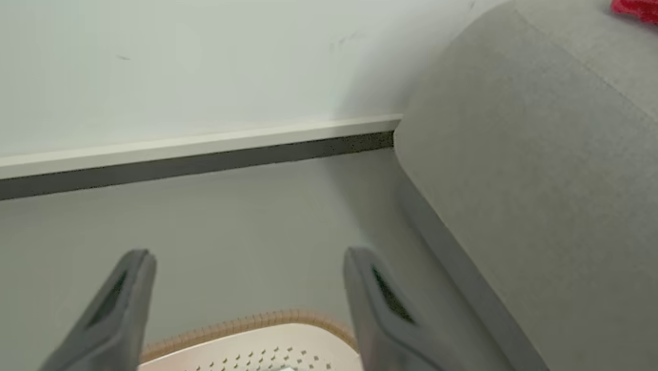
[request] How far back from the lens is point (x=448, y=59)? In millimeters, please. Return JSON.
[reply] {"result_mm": 589}
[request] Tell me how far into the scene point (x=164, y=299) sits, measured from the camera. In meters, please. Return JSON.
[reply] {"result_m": 0.521}
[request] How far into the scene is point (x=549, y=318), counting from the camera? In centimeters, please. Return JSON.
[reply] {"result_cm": 49.4}
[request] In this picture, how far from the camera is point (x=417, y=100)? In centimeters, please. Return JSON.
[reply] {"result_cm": 63.5}
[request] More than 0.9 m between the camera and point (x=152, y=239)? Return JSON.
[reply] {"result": false}
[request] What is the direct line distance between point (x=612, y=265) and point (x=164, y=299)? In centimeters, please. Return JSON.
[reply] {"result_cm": 44.7}
